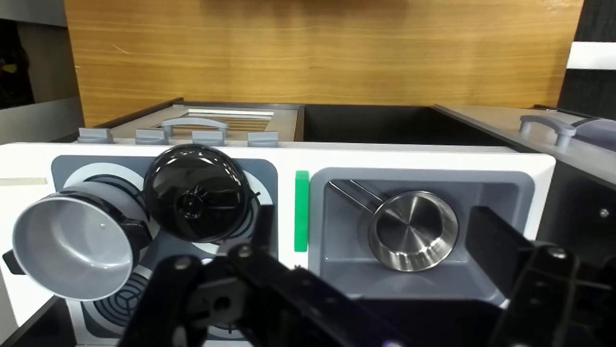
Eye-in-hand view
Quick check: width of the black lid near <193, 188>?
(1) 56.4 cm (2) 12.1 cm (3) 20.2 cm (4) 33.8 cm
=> (2)
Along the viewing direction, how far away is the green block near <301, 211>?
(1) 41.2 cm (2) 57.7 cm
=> (1)
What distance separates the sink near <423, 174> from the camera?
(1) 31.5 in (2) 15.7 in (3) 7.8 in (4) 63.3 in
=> (2)
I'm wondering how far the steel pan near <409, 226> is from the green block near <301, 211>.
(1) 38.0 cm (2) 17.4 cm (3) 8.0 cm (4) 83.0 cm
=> (2)
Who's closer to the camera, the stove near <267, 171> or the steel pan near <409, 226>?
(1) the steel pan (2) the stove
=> (2)
